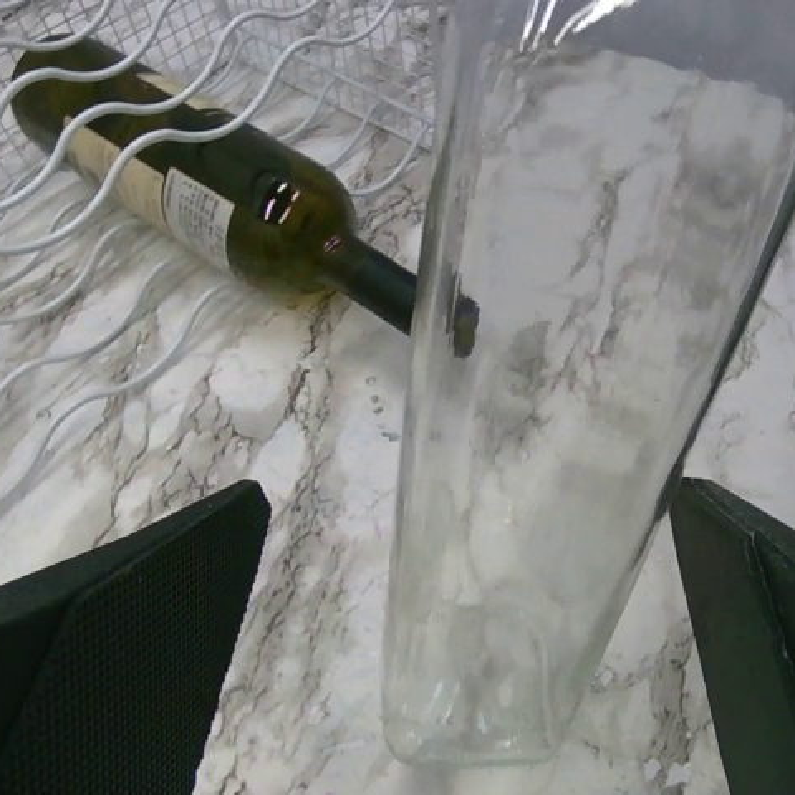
Operator: How far are the pincers' tips from the marble at (274, 401), in inches? A rough figure will do. Just the number.
Robot: 10
Operator: quick check: the bottle at (254, 206) left or right of the tool tip
Robot: left
Operator: How far does the bottle at (254, 206) lie from the point of view of this shot, in inches? A rough figure will do. Just the number.
Robot: 14
